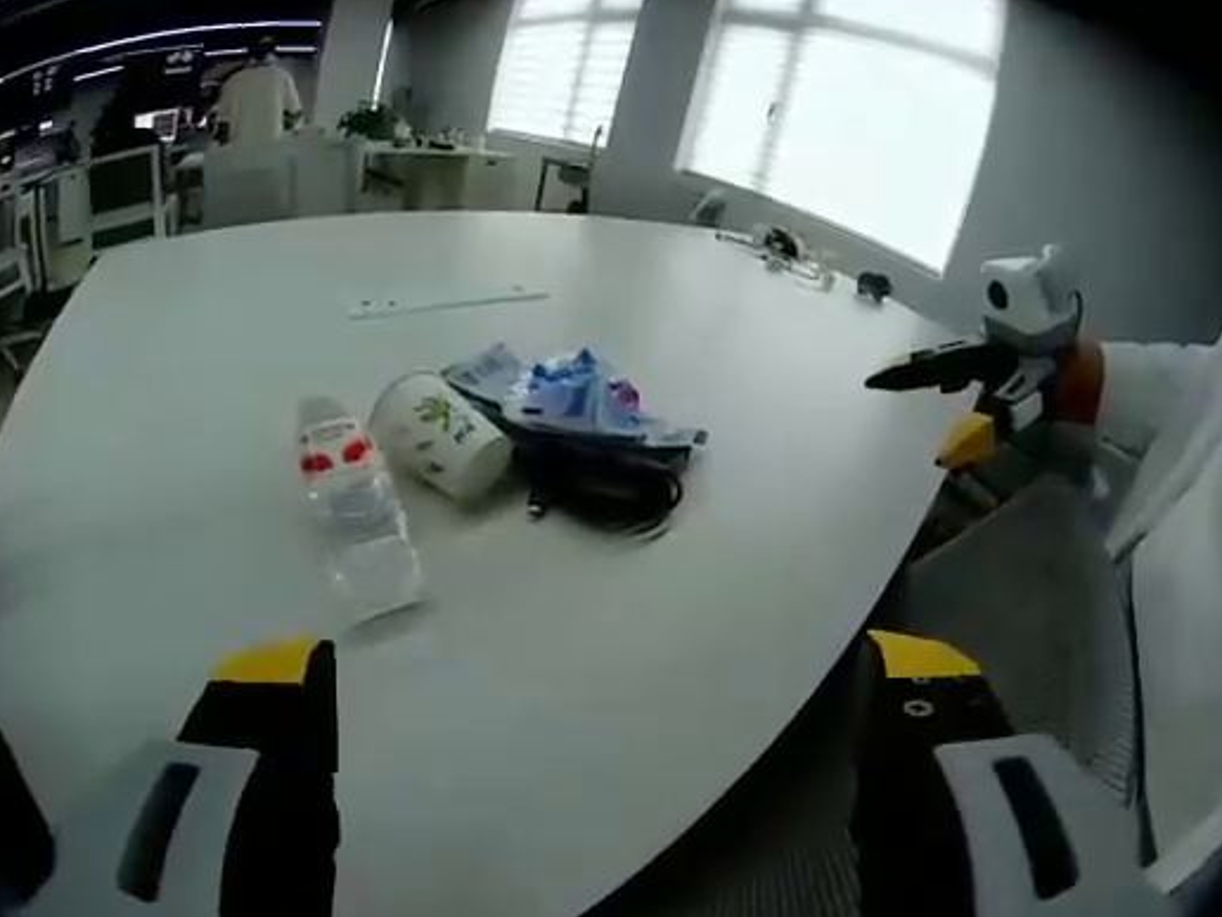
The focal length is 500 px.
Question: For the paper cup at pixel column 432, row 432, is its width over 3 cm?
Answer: yes

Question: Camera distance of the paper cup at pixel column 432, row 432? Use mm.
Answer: 305

